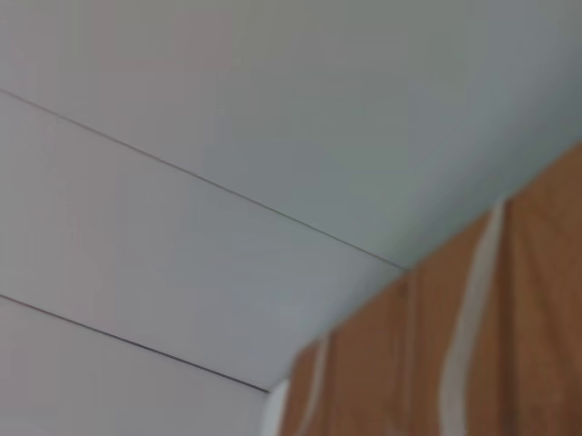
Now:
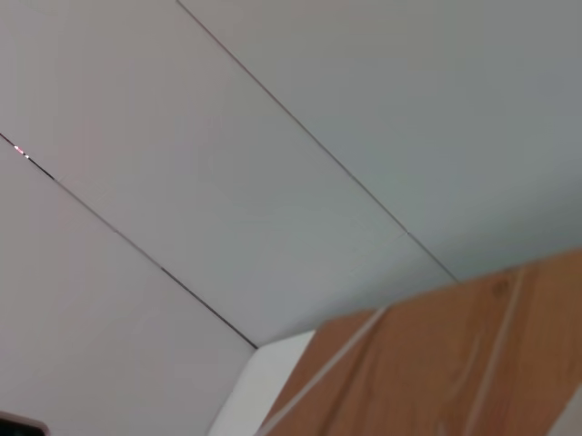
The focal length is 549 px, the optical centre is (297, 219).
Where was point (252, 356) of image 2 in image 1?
[265, 401]
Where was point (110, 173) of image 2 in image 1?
[81, 288]
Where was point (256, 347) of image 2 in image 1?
[267, 391]
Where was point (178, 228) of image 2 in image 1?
[160, 314]
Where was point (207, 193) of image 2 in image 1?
[174, 275]
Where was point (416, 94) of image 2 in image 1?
[314, 136]
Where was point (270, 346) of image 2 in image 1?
[281, 389]
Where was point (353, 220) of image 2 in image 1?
[306, 254]
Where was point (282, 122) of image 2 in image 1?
[214, 194]
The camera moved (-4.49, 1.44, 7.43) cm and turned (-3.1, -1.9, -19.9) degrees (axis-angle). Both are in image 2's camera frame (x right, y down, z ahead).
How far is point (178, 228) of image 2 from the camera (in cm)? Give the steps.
Same point in image 1: (160, 314)
Lens distortion: small
Corrected for the turn = (160, 314) rotated by (3.1, 1.9, 19.9) degrees = (161, 235)
Shift in x = 161 - 178 = -17 px
Pixels from centre = 161 - 297 = -136 px
Depth = (focal length × move right - pixels from centre × move ahead) / shift = (549 × (-4.49) - (-136) × 7.43) / (-17) = (-2465.01 - (-1010.48)) / (-17) = -1454.53 / (-17) = 85.6 cm
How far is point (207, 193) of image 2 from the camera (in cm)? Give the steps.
Same point in image 1: (174, 275)
Lens distortion: small
Corrected for the turn = (174, 275) rotated by (3.1, 1.9, 19.9) degrees = (186, 204)
Shift in x = 186 - 207 = -21 px
Pixels from centre = 186 - 297 = -111 px
Depth = (focal length × move right - pixels from centre × move ahead) / shift = (549 × (-4.49) - (-111) × 7.43) / (-21) = (-2465.01 - (-824.73)) / (-21) = -1640.28 / (-21) = 78.1 cm
